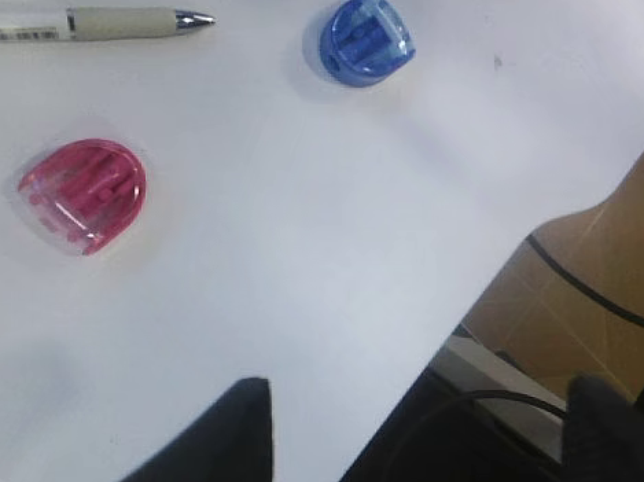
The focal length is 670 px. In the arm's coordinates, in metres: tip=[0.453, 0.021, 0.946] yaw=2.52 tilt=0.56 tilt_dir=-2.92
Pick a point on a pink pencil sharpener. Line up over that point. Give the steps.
Pink pencil sharpener: pixel (84, 192)
Where the gripper would land: (248, 335)
Gap right in the picture ≈ -0.064 m
Gap up in the picture ≈ 0.056 m
Picture right, in the arm's axes = (cos(yaw), sin(yaw)) = (cos(2.52), sin(2.52)) = (-0.813, 0.582)
Picture up, in the arm's axes = (-sin(yaw), cos(yaw)) = (-0.582, -0.813)
Move = gap right × picture right + gap up × picture up = -0.064 × (-0.813, 0.582) + 0.056 × (-0.582, -0.813) = (0.019, -0.083) m
New position = tip + move = (0.453, 0.021) + (0.019, -0.083) = (0.472, -0.062) m
Length of the move = √(0.019² + (-0.083)²) = 0.085 m
Lined up already (within 0.02 m)? 0.085 ≥ 0.02, so no
